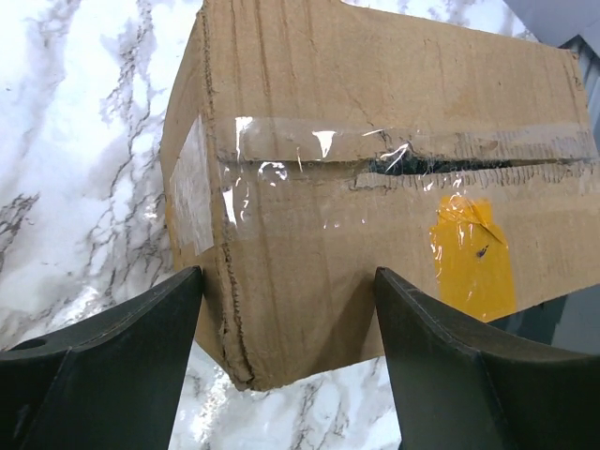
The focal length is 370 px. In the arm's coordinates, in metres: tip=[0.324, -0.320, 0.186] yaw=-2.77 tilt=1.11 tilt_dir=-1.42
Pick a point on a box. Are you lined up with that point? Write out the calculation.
Box: at (342, 140)
Going straight down, the gripper lands at: (286, 275)
Error right in the image ≈ 0.019 m
Error up in the image ≈ 0.056 m
Image right, in the arm's axes = (cos(yaw), sin(yaw)) = (cos(-2.77), sin(-2.77)) = (-0.932, -0.363)
Image up, in the arm's axes = (-sin(yaw), cos(yaw)) = (0.363, -0.932)
Move = error right × image right + error up × image up = 0.019 × (-0.932, -0.363) + 0.056 × (0.363, -0.932) = (0.003, -0.059) m
Target = tip + move = (0.324, -0.320) + (0.003, -0.059) = (0.327, -0.379) m
Distance to move = √(0.003² + (-0.059)²) = 0.059 m
Lined up (within 0.02 m)? 0.059 ≥ 0.02, so no
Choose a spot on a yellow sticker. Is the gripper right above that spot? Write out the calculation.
Yellow sticker: at (470, 246)
Going straight down, the gripper lands at: (286, 275)
Error right in the image ≈ 0.091 m
Error up in the image ≈ 0.015 m
Image right, in the arm's axes = (cos(yaw), sin(yaw)) = (cos(-2.77), sin(-2.77)) = (-0.932, -0.363)
Image up, in the arm's axes = (-sin(yaw), cos(yaw)) = (0.363, -0.932)
Move = error right × image right + error up × image up = 0.091 × (-0.932, -0.363) + 0.015 × (0.363, -0.932) = (-0.079, -0.047) m
Target = tip + move = (0.324, -0.320) + (-0.079, -0.047) = (0.245, -0.367) m
Distance to move = √((-0.079)² + (-0.047)²) = 0.092 m
Lined up (within 0.02 m)? 0.092 ≥ 0.02, so no
